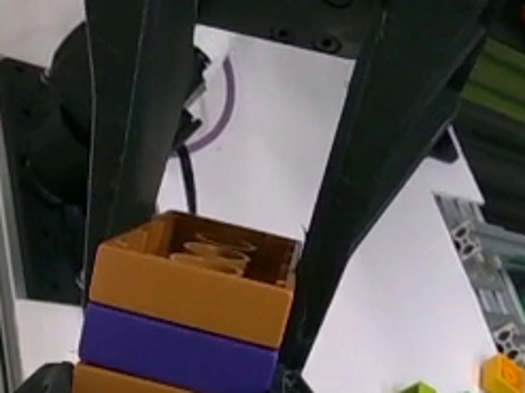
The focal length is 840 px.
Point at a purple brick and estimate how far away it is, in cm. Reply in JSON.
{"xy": [126, 343], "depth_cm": 13.5}
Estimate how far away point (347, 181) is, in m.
0.139
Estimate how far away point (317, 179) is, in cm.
77.4
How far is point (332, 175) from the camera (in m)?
0.140
